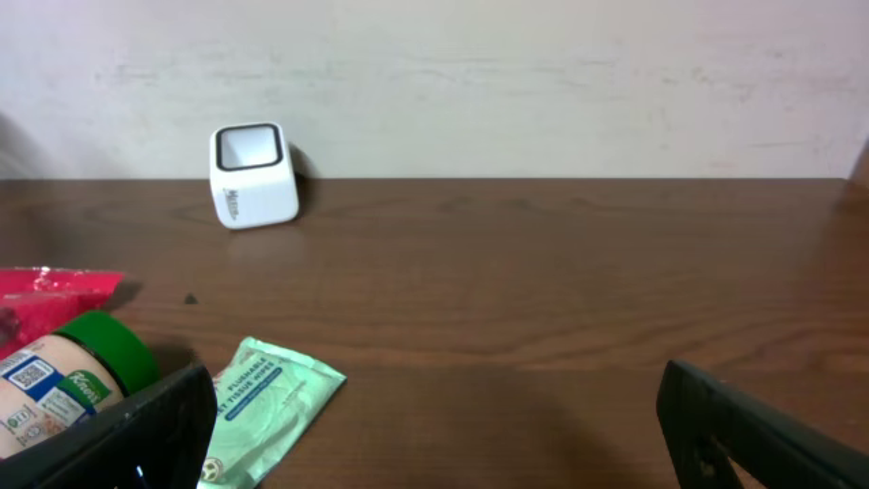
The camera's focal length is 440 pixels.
[request] Compute the distance along the gripper's forward axis from the finger tips to the mint wipes pack. Measure in inches. Return JSON.
[reply] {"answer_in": 5.7}
[request] if the hand moves 5 inches straight ahead, does it still fall short of the red bag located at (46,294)
Return JSON.
[reply] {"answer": true}
[request] is the mint wipes pack on the gripper's right side
Return JSON.
[reply] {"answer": false}
[request] Left or right: where is the red bag relative to the jaws? Return JSON.
[reply] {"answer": "left"}
